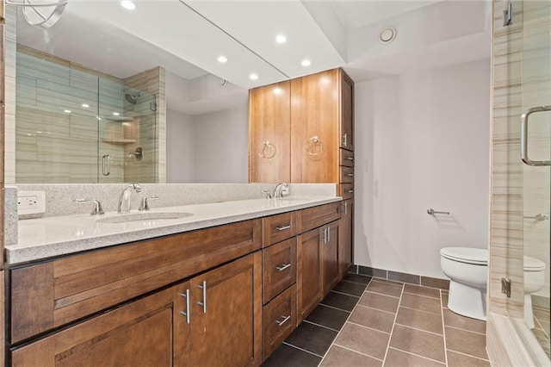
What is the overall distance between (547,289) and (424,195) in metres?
1.47

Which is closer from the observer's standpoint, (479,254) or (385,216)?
(479,254)

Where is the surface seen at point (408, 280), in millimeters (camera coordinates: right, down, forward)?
(1292, 941, 2467)

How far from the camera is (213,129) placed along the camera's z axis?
1799 millimetres

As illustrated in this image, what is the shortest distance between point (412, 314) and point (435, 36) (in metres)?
2.14

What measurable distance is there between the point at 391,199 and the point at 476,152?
0.80m

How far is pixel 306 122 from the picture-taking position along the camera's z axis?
256 cm

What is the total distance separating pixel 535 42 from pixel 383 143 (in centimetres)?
135

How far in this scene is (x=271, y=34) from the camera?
1946mm

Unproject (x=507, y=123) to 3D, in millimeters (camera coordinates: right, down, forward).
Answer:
(1309, -338, 1433)

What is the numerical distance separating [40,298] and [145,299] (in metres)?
0.25

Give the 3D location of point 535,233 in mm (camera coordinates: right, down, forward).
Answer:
(1295, 250, 1263)

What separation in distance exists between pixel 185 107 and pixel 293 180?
134 cm

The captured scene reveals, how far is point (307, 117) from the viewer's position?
2.56 metres

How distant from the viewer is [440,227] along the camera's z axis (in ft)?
7.75

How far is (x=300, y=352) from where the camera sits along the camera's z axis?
4.75ft

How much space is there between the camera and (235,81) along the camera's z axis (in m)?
2.06

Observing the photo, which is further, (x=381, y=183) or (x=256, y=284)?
(x=381, y=183)

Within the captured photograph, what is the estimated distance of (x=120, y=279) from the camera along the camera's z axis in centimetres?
70

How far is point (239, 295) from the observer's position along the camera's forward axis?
1.12 metres

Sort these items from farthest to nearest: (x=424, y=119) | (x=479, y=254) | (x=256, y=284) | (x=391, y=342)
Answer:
1. (x=424, y=119)
2. (x=479, y=254)
3. (x=391, y=342)
4. (x=256, y=284)

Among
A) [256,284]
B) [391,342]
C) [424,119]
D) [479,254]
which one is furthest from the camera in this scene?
[424,119]

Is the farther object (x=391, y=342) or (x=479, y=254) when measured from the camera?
(x=479, y=254)
